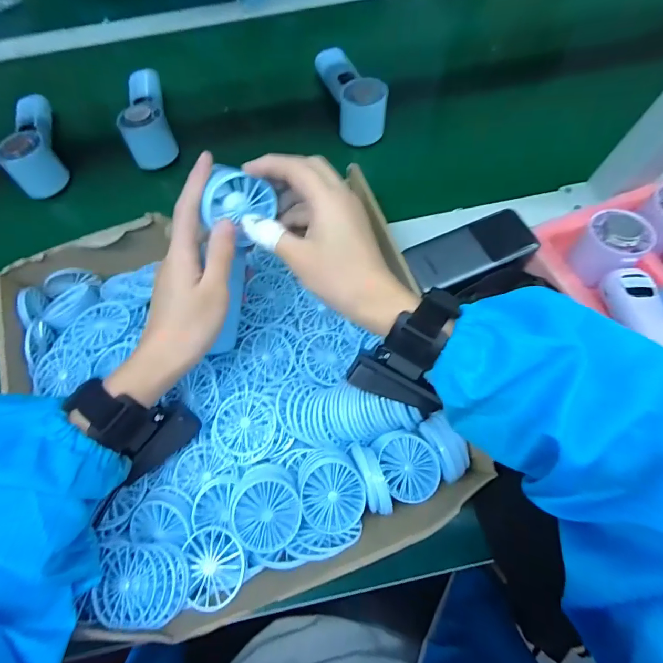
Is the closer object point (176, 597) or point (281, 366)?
point (176, 597)

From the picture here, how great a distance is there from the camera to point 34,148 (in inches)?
17.19

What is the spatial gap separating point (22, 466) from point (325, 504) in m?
0.200

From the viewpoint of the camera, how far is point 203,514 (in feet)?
1.002

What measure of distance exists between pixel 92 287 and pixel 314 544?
0.310m

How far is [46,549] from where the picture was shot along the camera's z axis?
0.225 meters

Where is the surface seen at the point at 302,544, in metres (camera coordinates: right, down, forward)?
(-0.022, 0.156, 0.295)

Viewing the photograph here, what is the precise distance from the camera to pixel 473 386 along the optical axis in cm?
25.2

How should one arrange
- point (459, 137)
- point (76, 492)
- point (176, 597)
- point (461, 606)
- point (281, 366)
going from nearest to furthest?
1. point (76, 492)
2. point (176, 597)
3. point (281, 366)
4. point (461, 606)
5. point (459, 137)

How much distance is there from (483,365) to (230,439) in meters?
0.202

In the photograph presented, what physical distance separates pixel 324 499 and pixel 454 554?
0.120 m

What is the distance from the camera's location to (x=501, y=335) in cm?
24.7

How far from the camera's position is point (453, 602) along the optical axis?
0.448 meters

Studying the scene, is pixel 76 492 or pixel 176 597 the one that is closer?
pixel 76 492

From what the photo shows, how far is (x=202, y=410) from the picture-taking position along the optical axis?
0.337 meters

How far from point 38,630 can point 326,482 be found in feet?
0.642

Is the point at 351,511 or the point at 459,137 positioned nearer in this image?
the point at 351,511

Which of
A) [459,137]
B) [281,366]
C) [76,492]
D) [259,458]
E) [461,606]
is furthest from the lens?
[459,137]

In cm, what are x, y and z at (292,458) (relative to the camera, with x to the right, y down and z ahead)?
(-3.3, 10.6, 33.5)

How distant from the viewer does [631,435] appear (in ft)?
0.787

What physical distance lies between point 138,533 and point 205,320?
175 mm

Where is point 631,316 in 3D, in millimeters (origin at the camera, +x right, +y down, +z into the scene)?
(257, -13, 360)

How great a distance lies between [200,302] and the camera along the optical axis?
283 mm
